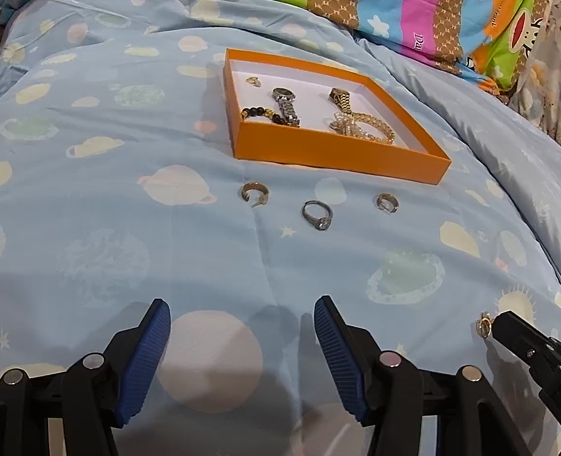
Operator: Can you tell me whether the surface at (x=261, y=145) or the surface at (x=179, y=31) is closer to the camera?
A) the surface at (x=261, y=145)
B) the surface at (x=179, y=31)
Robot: A) the surface at (x=261, y=145)
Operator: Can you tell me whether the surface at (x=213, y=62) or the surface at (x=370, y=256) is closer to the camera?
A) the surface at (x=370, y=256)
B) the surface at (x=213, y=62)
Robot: A) the surface at (x=370, y=256)
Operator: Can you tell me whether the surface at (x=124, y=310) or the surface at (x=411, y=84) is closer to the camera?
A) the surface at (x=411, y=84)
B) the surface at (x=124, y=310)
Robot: B) the surface at (x=124, y=310)
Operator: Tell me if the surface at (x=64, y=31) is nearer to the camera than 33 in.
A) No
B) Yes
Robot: B) Yes
